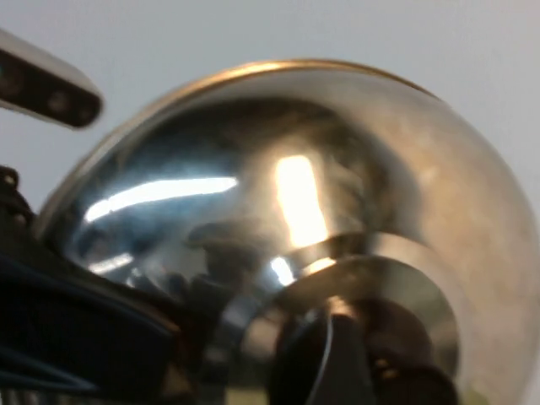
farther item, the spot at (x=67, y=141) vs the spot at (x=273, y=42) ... The spot at (x=67, y=141)
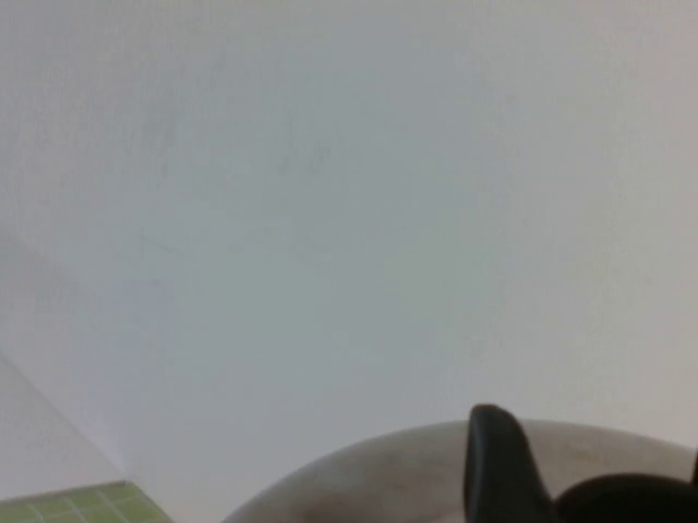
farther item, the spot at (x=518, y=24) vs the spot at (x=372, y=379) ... The spot at (x=372, y=379)
